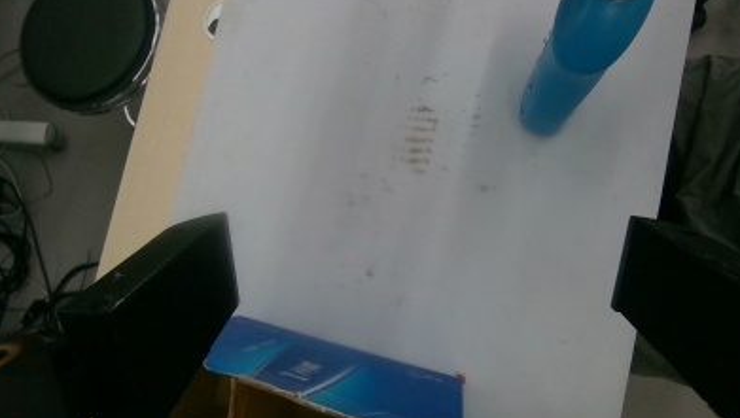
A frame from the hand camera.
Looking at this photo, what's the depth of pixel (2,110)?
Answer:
1393 mm
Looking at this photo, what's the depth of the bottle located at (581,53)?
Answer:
258 mm
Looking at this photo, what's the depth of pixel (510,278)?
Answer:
396 mm
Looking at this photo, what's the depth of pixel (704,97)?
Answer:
494 mm
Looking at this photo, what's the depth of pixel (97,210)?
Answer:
1284 mm
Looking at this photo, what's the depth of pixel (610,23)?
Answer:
244 mm
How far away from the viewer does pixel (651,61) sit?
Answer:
396 mm
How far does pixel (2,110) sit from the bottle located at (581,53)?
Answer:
1774 mm
